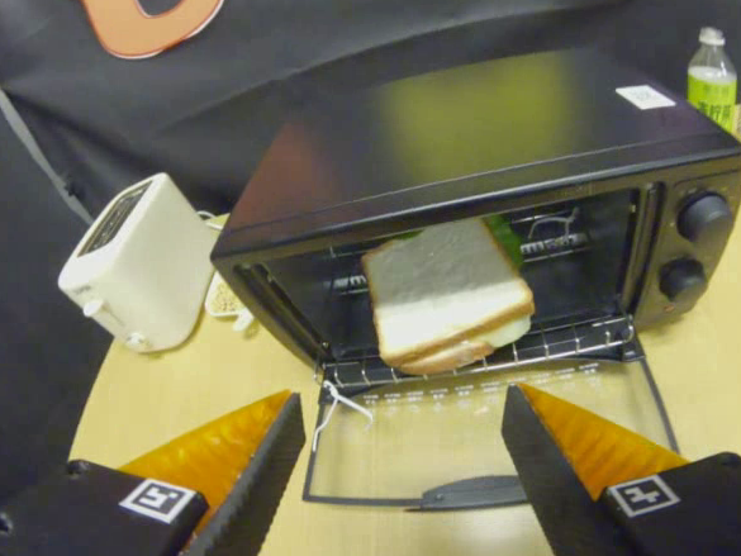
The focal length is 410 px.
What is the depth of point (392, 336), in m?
0.248
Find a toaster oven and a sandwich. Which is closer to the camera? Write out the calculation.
Toaster oven: pixel (547, 141), depth ~ 21.1 cm
Sandwich: pixel (451, 296), depth ~ 25.8 cm
Depths: 21.1 < 25.8
Answer: toaster oven
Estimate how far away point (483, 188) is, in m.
0.191
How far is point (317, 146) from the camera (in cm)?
29.3
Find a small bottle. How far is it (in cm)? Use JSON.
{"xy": [711, 75], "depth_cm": 33.3}
